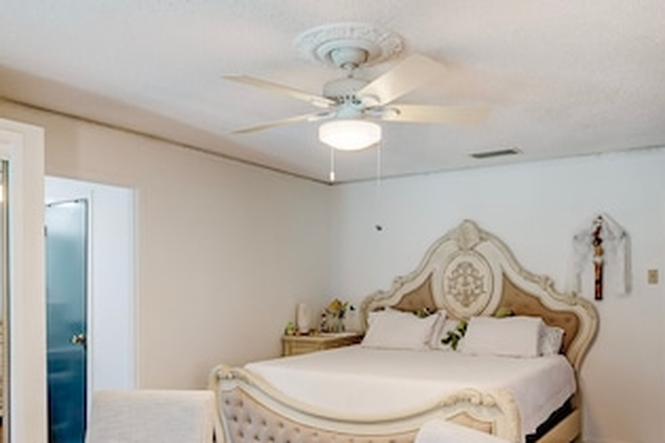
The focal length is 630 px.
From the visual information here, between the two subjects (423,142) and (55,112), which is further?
(423,142)

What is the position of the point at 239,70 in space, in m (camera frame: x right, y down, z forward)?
(-0.46, -0.71, 3.09)

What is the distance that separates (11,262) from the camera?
113 inches

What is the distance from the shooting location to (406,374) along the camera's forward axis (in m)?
4.05

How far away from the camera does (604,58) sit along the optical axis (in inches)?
125

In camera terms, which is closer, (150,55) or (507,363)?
(150,55)

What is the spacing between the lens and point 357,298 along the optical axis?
642cm

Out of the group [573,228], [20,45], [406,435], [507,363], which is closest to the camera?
[20,45]

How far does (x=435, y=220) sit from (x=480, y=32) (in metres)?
3.40

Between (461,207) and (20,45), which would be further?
(461,207)

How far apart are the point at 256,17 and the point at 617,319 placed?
13.5 ft

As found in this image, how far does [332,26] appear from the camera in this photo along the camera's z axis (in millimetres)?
2604

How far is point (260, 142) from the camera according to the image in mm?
4698

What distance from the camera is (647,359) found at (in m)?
5.19

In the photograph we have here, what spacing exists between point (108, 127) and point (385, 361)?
2.55 m

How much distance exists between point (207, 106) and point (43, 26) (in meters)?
1.28

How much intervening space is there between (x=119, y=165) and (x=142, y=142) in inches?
11.3

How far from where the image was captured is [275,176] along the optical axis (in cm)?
577

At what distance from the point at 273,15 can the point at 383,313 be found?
12.5ft

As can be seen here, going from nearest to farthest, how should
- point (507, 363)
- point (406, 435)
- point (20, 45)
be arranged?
point (20, 45)
point (406, 435)
point (507, 363)

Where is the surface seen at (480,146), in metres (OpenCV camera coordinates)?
(1.08, -0.54, 5.02)

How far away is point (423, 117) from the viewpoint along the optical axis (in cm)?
300

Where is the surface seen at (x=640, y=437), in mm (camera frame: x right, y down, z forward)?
(2372, 1707, 5154)
